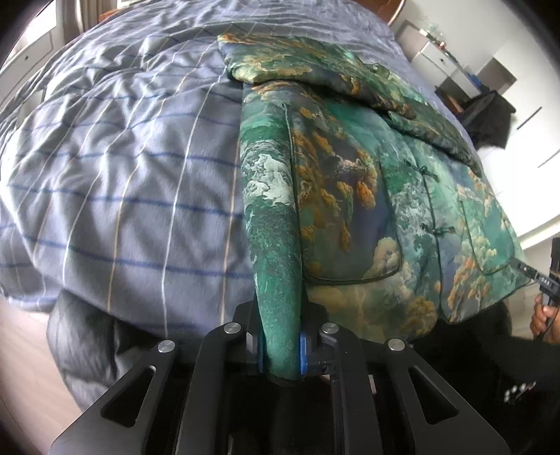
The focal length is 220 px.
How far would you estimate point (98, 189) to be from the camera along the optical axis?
15.3 centimetres

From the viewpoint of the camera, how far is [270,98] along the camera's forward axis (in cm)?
19.7

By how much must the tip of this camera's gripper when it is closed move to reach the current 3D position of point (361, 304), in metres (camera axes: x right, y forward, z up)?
(0.071, 0.040, -0.025)

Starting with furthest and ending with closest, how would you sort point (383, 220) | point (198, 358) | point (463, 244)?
point (463, 244) → point (383, 220) → point (198, 358)

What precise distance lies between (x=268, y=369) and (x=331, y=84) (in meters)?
0.35

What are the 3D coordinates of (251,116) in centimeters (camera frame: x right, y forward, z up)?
(-2.6, 18.3, 11.1)

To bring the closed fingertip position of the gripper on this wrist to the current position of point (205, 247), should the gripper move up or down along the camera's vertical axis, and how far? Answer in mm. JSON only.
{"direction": "up", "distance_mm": 24}

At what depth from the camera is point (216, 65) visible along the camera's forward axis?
266 millimetres

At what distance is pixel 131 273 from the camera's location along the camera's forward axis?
145 mm

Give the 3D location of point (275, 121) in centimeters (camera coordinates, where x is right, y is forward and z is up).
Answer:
(-0.3, 17.1, 9.7)

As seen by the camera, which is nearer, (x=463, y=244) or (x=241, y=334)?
(x=241, y=334)

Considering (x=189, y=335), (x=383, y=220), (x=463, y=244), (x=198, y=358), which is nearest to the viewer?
(x=198, y=358)

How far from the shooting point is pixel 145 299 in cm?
14.4

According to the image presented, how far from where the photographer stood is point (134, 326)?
5.36 inches

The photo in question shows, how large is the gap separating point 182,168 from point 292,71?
199 millimetres

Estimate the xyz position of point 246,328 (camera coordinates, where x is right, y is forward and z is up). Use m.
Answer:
(-0.013, 0.081, -0.038)

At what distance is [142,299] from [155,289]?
0.048 feet

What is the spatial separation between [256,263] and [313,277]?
0.219ft

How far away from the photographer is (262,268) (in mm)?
98

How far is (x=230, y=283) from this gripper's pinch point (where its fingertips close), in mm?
52

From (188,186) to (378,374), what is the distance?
19.2 centimetres

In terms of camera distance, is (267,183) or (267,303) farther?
(267,183)

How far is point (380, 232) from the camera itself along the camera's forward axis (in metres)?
0.20

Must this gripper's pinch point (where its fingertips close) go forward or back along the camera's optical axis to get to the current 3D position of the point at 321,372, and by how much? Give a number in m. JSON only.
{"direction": "back", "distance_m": 0.064}

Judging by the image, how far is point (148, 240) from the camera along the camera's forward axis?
0.16 metres

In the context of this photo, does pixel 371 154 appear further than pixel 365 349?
Yes

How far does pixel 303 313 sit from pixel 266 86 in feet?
0.81
